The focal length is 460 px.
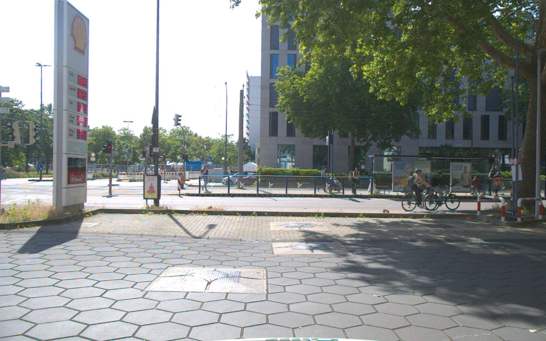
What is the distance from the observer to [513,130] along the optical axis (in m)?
13.8

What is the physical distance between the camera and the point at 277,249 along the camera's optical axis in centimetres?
941

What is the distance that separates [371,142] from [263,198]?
134 ft

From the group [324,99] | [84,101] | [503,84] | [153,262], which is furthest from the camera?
[324,99]

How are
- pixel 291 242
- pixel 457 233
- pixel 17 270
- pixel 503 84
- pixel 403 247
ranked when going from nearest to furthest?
pixel 17 270 → pixel 403 247 → pixel 291 242 → pixel 457 233 → pixel 503 84

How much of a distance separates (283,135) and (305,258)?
57.1 metres

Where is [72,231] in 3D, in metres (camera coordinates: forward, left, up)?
(10.64, 4.76, -1.40)

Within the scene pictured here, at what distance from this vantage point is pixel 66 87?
13.4m

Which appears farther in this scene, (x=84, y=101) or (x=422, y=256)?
(x=84, y=101)

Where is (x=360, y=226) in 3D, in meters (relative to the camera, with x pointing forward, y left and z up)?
(12.59, -2.27, -1.53)

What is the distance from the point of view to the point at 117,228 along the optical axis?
36.9 ft

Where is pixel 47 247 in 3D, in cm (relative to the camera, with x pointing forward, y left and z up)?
(861, 431, -142)

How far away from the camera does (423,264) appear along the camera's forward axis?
26.0ft

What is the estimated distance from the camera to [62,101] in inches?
529

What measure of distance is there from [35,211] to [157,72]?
770 centimetres

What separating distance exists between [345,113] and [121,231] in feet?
132

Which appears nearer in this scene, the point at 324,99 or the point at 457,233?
the point at 457,233

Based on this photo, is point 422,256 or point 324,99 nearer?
point 422,256

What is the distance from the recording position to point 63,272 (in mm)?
6673

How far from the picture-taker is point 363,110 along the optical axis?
52.6 m

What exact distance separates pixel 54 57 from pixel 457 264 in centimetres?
1196

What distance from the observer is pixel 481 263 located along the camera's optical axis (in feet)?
26.0

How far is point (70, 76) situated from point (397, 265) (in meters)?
10.8
